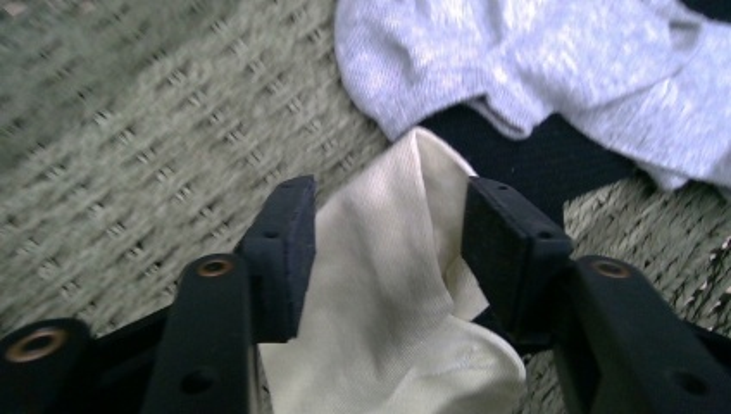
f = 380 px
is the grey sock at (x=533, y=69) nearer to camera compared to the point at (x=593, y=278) no
